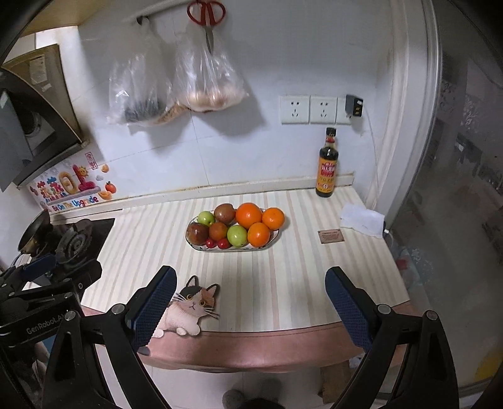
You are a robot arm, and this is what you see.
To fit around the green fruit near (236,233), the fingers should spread 5 centimeters.
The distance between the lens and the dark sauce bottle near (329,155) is 54 centimeters.
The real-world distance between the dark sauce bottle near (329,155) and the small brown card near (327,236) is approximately 24 centimeters.
